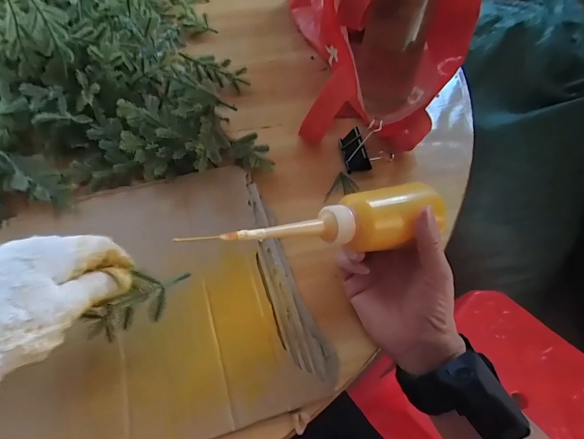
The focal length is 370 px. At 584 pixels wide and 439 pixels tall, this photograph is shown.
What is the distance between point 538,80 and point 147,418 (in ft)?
2.51

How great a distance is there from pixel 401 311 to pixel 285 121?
285 millimetres

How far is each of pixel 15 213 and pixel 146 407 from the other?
0.25m

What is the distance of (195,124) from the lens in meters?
0.40

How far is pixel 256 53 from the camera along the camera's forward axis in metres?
0.57

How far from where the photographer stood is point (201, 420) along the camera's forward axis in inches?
11.13

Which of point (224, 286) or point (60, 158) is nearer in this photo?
point (224, 286)

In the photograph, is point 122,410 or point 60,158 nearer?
point 122,410

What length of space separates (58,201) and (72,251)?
16.5cm

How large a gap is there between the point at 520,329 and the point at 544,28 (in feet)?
1.76

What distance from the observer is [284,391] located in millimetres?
297

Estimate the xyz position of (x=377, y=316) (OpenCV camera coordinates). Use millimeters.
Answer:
(72, 81, 312)

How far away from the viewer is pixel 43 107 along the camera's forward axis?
414mm

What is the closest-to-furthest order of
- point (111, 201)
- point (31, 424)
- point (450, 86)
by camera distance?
point (31, 424), point (111, 201), point (450, 86)

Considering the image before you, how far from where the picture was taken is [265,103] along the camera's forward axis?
19.61 inches

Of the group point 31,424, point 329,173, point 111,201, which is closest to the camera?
point 31,424

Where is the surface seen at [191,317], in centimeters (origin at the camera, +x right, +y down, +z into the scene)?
(-8.7, 8.4, 32.1)

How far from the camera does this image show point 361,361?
315 millimetres

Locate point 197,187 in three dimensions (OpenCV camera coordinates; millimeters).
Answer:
(-101, -34, 397)

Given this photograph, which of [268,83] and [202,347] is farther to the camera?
[268,83]

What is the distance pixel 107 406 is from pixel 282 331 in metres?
0.14

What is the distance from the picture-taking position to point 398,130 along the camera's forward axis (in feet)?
1.43

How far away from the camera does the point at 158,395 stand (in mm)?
288
